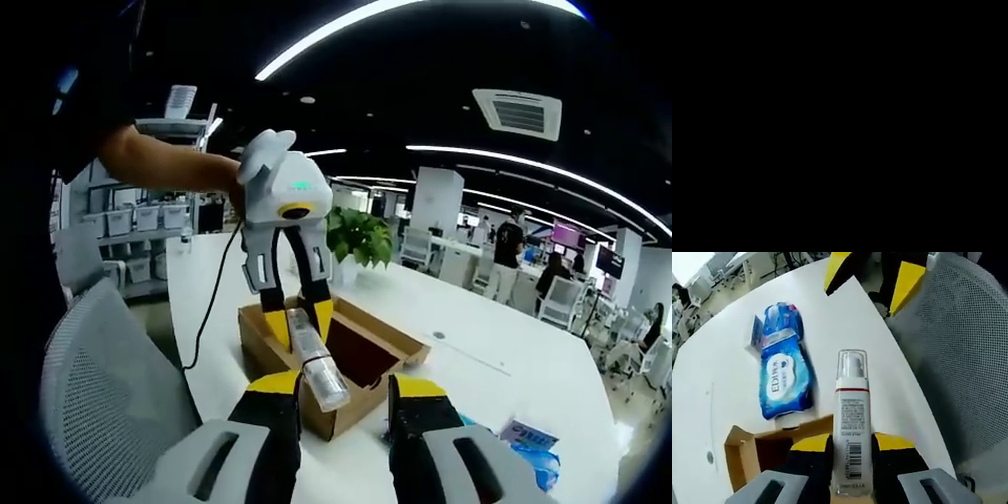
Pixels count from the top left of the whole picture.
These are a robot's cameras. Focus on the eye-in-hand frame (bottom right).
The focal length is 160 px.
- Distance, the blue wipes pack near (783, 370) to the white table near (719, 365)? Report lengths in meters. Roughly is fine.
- It's about 0.33 meters.
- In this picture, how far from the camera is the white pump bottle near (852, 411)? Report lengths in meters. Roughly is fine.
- Looks like 0.11 meters.
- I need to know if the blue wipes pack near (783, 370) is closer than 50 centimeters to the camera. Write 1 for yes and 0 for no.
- 1
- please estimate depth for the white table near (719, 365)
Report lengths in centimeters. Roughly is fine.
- I'd estimate 44 centimeters.
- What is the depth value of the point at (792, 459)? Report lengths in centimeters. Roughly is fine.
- Close to 8 centimeters.
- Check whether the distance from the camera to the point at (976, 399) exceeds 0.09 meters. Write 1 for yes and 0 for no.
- 1
